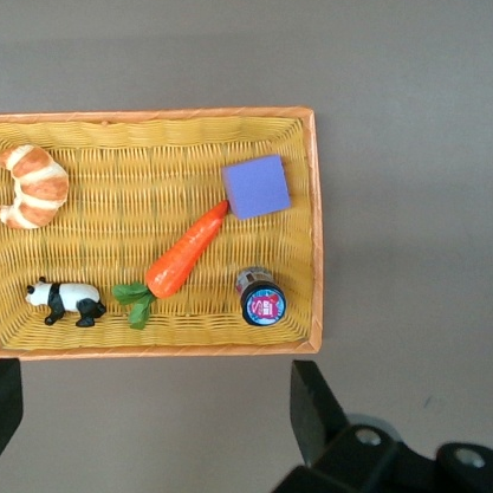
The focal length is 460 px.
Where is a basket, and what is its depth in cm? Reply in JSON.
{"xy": [142, 168], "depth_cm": 56.9}
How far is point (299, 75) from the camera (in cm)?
56.2
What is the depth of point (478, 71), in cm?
56.3
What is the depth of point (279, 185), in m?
0.510
